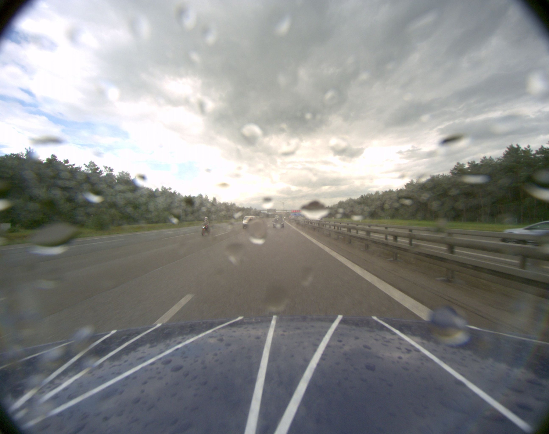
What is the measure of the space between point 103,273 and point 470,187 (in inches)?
2928

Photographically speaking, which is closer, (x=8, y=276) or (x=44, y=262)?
(x=8, y=276)

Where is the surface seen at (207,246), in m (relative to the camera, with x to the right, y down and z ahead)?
(-4.07, 1.63, 11.60)

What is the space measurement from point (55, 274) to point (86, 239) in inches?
610

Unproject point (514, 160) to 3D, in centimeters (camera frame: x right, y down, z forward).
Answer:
(4605, -1124, 3722)

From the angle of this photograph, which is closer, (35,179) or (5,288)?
(5,288)

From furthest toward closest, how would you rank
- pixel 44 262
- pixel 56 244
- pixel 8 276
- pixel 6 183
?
pixel 6 183
pixel 56 244
pixel 44 262
pixel 8 276

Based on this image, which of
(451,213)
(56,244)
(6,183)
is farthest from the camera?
(451,213)

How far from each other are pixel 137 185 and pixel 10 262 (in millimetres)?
62496

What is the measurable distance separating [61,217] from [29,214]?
2957 millimetres

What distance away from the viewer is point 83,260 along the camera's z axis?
853 centimetres

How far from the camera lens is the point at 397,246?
9.93 meters

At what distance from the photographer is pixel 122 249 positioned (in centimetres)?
1121

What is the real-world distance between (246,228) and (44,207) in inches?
1161

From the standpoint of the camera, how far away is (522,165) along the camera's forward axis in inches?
1395

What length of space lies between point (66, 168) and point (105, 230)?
2547 cm

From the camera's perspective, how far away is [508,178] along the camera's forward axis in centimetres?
4163

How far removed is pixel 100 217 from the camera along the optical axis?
91.3 ft

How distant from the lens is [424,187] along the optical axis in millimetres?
61530

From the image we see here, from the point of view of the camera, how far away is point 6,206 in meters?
22.3

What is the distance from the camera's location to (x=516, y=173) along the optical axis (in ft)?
124

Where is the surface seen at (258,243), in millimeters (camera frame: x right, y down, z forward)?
(-1049, 1528, 12123)

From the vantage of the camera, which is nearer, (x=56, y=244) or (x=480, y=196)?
(x=56, y=244)
